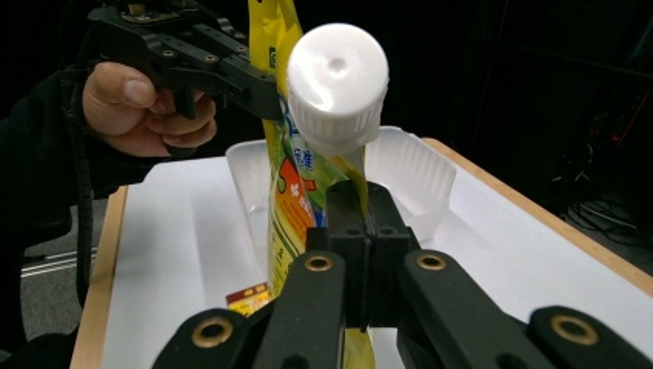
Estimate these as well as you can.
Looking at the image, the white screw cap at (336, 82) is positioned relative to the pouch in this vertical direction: up.
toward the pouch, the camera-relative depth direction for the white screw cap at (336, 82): farther
